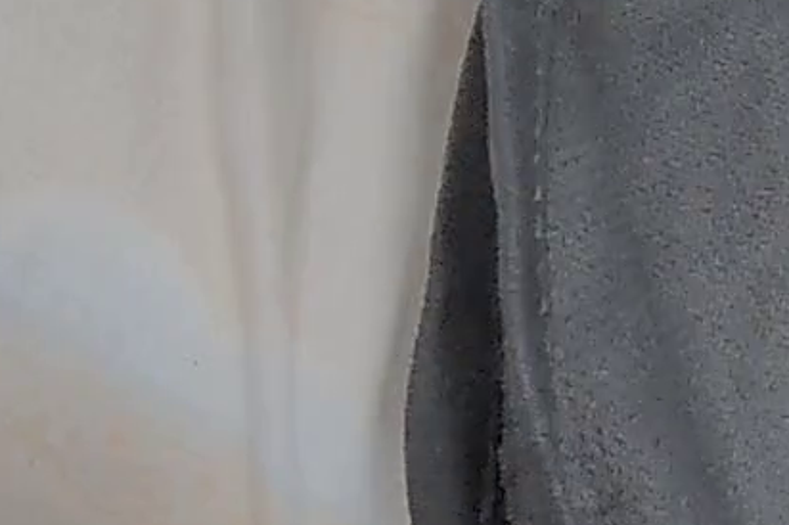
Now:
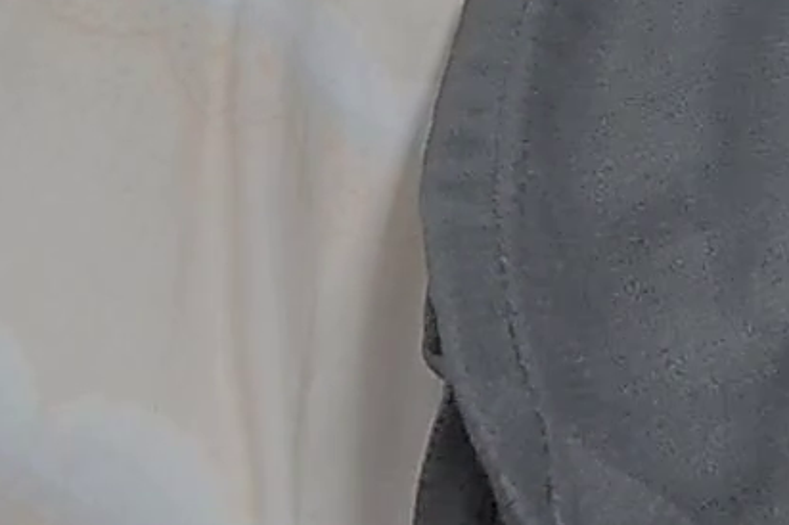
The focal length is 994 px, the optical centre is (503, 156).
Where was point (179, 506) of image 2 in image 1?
[152, 316]
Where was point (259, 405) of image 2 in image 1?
[247, 195]
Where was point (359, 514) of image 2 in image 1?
[365, 327]
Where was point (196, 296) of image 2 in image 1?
[171, 71]
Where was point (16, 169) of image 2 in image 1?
out of view
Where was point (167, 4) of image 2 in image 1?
out of view
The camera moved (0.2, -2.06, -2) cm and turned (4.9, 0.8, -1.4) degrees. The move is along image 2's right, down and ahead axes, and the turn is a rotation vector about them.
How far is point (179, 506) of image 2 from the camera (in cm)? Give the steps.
Same point in image 1: (152, 316)
Lens distortion: too large to triangulate
Depth ≈ 12.4 cm
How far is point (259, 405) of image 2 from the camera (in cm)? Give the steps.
Same point in image 1: (247, 195)
Lens distortion: small
With the camera's turn undone = (247, 195) rotated by (-4.9, -0.8, 1.4) degrees = (228, 274)
Parallax in y = 274 − 405 = -131 px
Pixels from centre = 274 − 156 = 118 px
Depth = (focal length × move down − pixels from centre × move ahead) ÷ parallax = (994 × (-2.06) − 118 × (-2)) ÷ (-131) = (-2047.64 − (-236)) ÷ (-131) = -1811.64 ÷ (-131) = 13.8 cm
